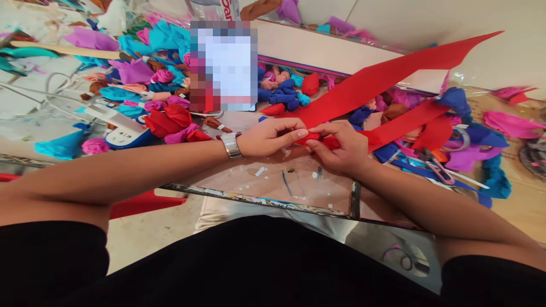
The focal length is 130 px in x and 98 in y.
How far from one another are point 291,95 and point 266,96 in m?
0.059

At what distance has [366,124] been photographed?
0.320m

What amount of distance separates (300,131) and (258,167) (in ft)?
0.420

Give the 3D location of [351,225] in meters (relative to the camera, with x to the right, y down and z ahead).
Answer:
(0.261, 0.324, 0.463)

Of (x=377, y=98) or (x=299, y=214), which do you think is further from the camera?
(x=299, y=214)

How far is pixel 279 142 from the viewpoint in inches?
8.30

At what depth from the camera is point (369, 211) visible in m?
0.269

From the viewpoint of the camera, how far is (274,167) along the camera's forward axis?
10.83 inches

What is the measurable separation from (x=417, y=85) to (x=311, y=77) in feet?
0.870

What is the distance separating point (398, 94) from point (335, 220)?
515 mm

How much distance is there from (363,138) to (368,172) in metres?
0.085

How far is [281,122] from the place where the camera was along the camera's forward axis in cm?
21.7

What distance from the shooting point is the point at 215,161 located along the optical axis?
22.9 centimetres

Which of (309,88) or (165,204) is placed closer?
(309,88)

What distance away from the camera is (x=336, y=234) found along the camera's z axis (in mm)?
425

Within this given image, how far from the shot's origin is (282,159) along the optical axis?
0.283 m

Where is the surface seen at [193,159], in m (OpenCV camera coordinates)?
(-0.128, 0.009, 0.209)

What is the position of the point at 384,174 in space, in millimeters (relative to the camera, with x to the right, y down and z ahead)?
(183, 45, 225)

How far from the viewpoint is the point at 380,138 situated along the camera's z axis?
28.2 centimetres

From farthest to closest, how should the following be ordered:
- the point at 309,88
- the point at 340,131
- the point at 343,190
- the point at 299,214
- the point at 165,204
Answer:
the point at 165,204 > the point at 299,214 > the point at 309,88 > the point at 343,190 > the point at 340,131

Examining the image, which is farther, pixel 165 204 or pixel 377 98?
pixel 165 204

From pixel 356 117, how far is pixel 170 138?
388 millimetres

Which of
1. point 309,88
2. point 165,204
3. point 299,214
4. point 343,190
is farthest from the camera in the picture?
point 165,204
